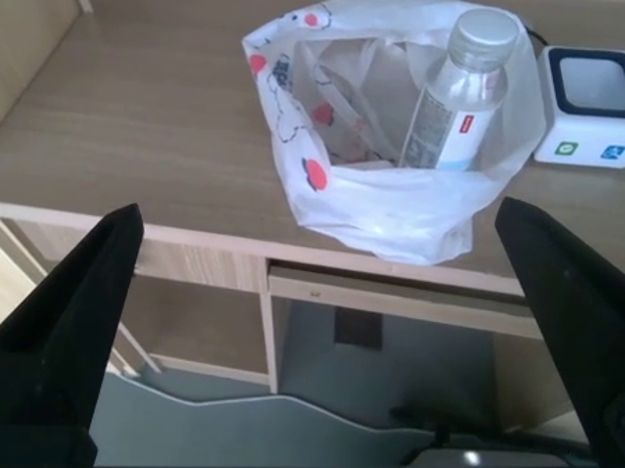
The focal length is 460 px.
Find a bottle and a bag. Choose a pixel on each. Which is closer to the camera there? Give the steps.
Bottle: pixel (464, 89), depth ≈ 30.6 cm
Bag: pixel (340, 56), depth ≈ 54.9 cm
Compare the depths: 30.6 < 54.9
Closer: bottle
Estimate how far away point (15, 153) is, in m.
0.49
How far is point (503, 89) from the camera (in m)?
0.31
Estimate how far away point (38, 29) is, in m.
0.55
